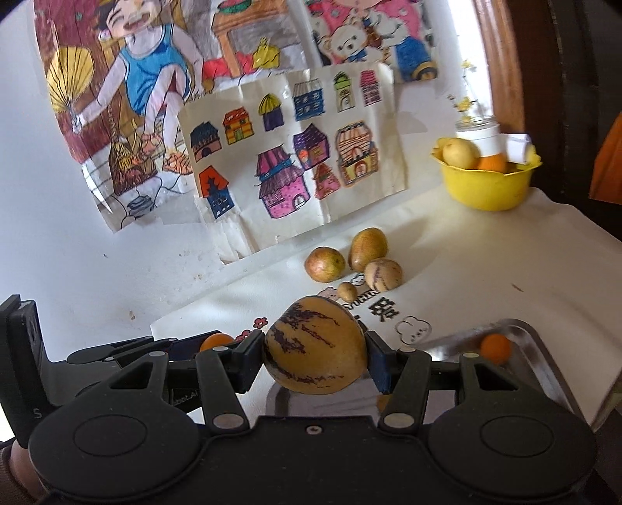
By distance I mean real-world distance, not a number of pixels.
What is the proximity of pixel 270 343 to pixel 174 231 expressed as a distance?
14.41 inches

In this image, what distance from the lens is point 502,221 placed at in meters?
0.425

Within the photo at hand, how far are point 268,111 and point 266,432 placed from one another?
41.7cm

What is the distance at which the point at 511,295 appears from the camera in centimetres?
31.3

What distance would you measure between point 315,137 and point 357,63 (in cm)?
14.6

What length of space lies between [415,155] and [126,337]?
66.3 cm

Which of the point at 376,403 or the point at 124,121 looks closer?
the point at 376,403

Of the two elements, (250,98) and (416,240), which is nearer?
(250,98)

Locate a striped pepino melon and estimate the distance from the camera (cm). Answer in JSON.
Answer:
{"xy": [316, 350], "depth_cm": 11.4}

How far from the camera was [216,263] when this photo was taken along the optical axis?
0.472 metres

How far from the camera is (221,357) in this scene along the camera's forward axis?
0.099 meters

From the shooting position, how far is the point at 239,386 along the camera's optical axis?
0.098 m

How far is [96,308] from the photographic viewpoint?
0.410m

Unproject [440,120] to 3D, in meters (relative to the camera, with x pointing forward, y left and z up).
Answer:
(0.501, -0.258, 0.302)

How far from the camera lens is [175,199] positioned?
1.291 feet

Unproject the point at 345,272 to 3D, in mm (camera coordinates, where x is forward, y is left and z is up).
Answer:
(442, -48, -7)

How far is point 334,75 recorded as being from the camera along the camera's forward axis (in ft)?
1.254

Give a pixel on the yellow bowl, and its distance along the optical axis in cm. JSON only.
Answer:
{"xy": [486, 187], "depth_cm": 40.3}

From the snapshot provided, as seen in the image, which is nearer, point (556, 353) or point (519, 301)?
point (556, 353)
